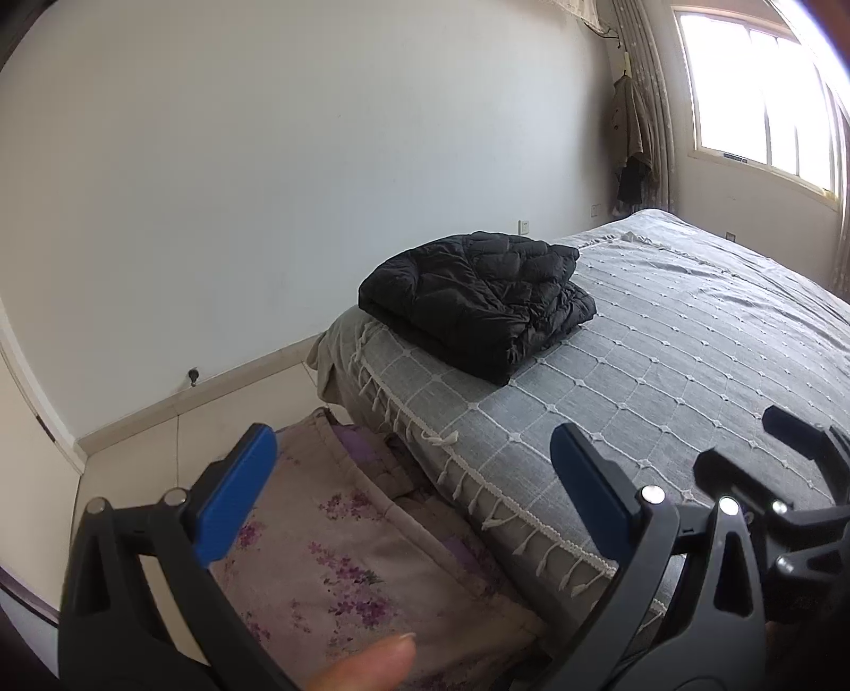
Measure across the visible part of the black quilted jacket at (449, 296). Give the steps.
Actual size ~ 33.2 cm
Endpoints: (366, 278), (576, 325)
Apparent size = sqrt((576 - 366)**2 + (325 - 278)**2) = 215 px
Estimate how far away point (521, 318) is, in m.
0.39
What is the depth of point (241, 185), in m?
0.92
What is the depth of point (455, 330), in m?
0.41
